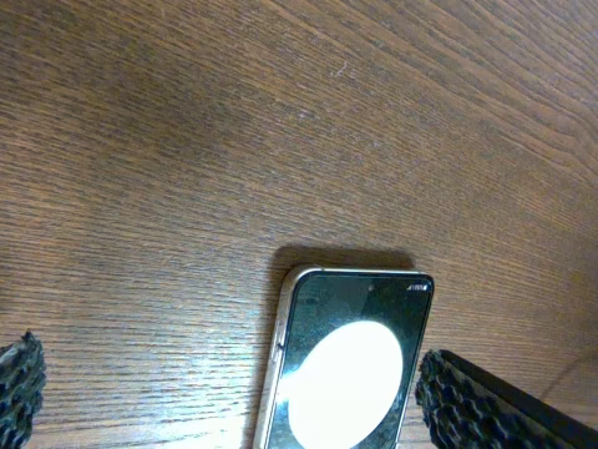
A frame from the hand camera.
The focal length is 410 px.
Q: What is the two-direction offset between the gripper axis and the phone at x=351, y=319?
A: right 44 millimetres; down 29 millimetres
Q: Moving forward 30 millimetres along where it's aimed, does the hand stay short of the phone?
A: yes
